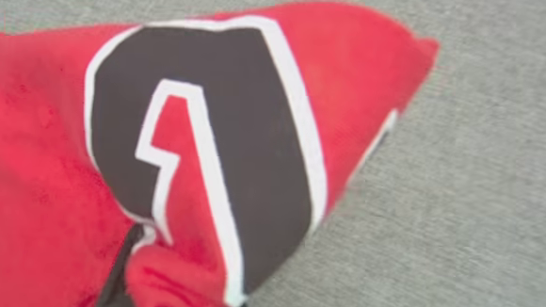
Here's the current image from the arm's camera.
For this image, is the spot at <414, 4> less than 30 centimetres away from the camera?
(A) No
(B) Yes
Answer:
B
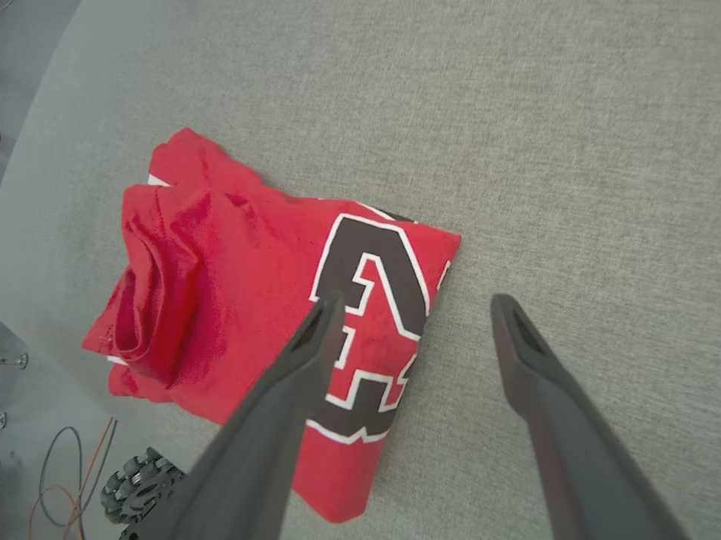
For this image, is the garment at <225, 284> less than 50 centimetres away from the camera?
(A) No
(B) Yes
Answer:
B
